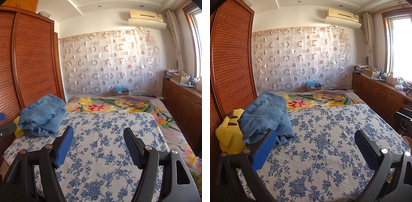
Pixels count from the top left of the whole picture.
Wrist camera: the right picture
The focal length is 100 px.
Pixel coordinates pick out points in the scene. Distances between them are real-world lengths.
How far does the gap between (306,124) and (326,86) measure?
1907mm

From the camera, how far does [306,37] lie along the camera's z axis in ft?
5.71

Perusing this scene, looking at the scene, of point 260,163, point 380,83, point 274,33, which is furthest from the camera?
point 274,33

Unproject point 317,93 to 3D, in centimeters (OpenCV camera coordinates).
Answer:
(10.7, -11.2, 147.5)

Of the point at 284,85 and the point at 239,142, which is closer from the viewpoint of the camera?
the point at 239,142

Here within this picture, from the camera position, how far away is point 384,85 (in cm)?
122.8

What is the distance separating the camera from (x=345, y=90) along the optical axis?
2.27 meters

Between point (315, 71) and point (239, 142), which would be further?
point (315, 71)

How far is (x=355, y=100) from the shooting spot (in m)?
1.26

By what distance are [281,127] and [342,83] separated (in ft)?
7.08

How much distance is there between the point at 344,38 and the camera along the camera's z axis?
1.79m

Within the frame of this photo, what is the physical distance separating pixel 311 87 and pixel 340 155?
5.930ft

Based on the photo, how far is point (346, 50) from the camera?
1920 mm

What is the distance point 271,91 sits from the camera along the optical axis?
2133 millimetres

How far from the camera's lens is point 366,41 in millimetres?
1828

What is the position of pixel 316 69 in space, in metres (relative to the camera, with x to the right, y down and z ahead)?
(0.110, -0.724, 2.081)

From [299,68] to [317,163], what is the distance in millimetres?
2009

